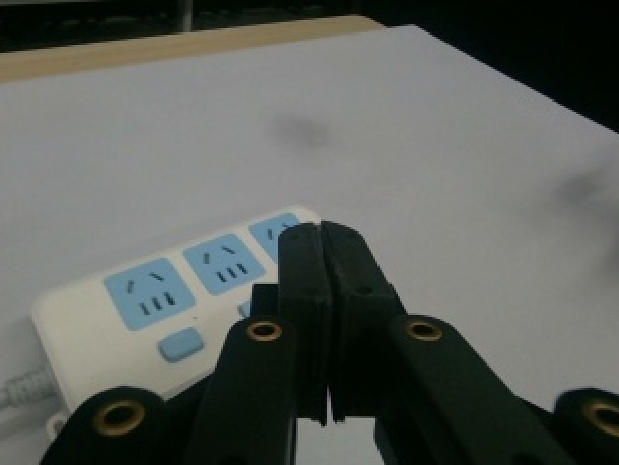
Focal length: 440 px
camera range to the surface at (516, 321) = 11.8in.
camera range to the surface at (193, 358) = 7.6in.
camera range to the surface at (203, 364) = 7.6in.
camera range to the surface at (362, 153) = 15.6in.
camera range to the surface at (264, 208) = 12.5in.
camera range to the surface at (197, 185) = 12.5in.
